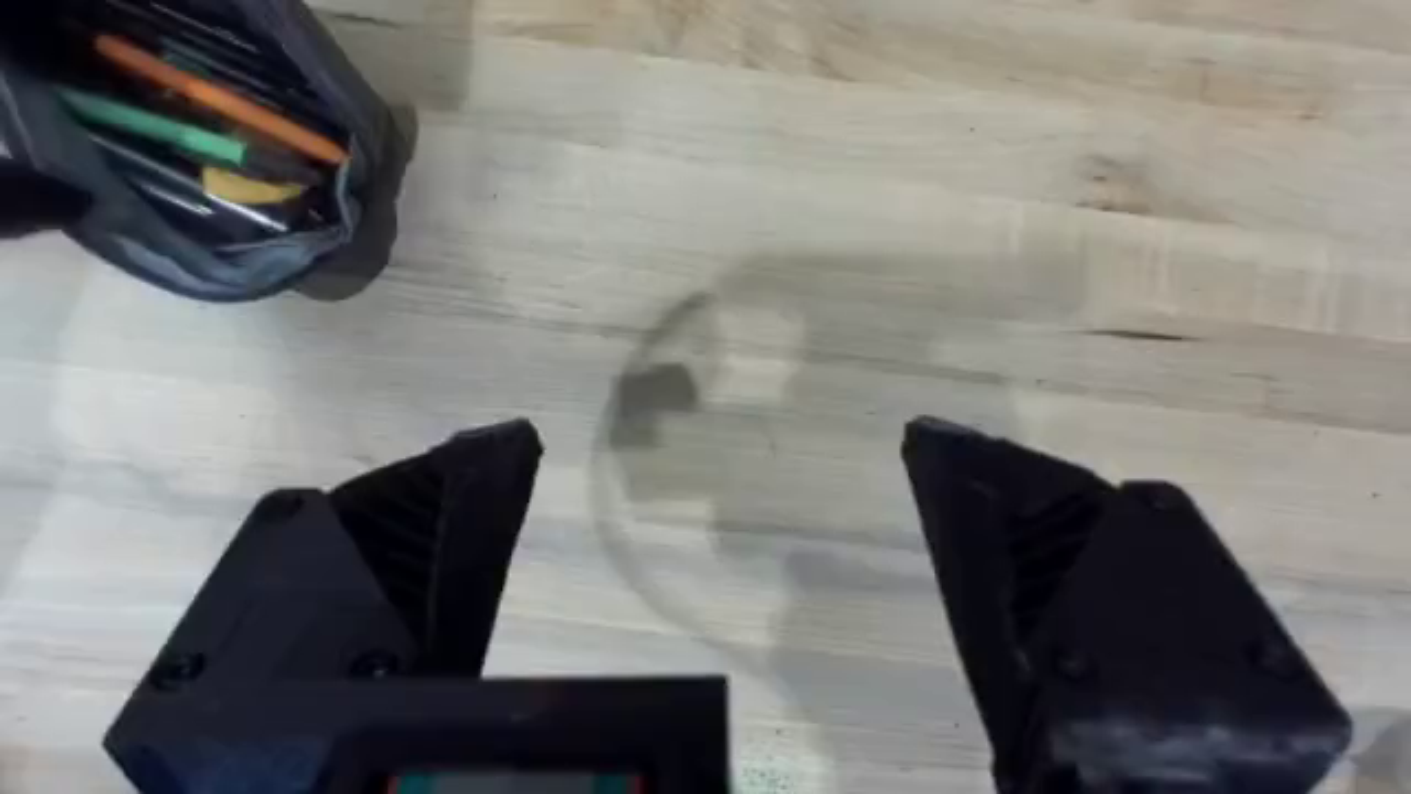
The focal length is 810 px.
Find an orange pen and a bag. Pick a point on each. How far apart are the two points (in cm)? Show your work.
Orange pen: at (115, 47), depth ≈ 34.7 cm
Bag: at (208, 272), depth ≈ 32.5 cm
Gap across the image ≈ 11.4 cm
Depth gap = 34.7 − 32.5 = 2.2 cm
Straight-line distance = √(gap across the image² + depth gap²) = √(11.4² + 2.2²) = 11.6 cm
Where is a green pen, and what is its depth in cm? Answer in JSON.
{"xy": [95, 109], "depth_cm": 34.5}
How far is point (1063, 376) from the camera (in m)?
0.40
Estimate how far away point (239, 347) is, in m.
0.40
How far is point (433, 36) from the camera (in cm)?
38.5
